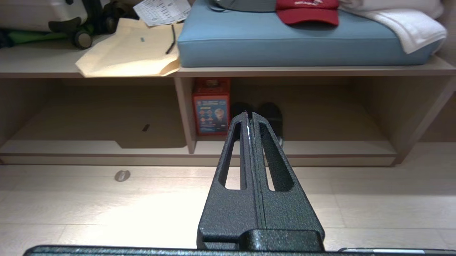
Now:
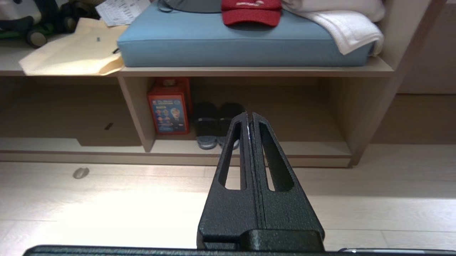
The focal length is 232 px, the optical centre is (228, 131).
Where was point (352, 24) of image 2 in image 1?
[418, 22]
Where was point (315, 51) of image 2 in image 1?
[378, 51]
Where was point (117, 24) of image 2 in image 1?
[156, 24]
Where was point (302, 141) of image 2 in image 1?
[345, 140]
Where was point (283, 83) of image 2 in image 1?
[315, 82]
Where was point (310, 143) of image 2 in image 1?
[354, 142]
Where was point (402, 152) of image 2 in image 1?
[444, 150]
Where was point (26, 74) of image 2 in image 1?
[84, 75]
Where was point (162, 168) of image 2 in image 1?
[205, 169]
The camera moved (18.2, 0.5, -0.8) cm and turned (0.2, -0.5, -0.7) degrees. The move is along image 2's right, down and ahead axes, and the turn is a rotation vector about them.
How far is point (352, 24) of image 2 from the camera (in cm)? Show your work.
Same point in image 1: (418, 22)
Lens distortion: small
With the camera's turn undone = (418, 22) rotated by (-0.2, 0.5, 0.7) degrees = (422, 25)
Parallax in x = 422 - 352 = 70 px
Pixels from centre = 422 - 228 = 194 px
Depth = (focal length * move right - pixels from centre * move ahead) / parallax = (232 * 18.2 - 194 * (-0.8)) / 70 = (4222.4 - (-155.2)) / 70 = 4377.6 / 70 = 62.5 cm
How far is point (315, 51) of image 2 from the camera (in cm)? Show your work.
Same point in image 1: (378, 51)
Lens distortion: small
With the camera's turn undone = (378, 51) rotated by (-0.2, 0.5, 0.7) degrees = (382, 53)
Parallax in x = 382 - 315 = 67 px
Pixels from centre = 382 - 228 = 154 px
Depth = (focal length * move right - pixels from centre * move ahead) / parallax = (232 * 18.2 - 154 * (-0.8)) / 67 = (4222.4 - (-123.2)) / 67 = 4345.6 / 67 = 64.9 cm
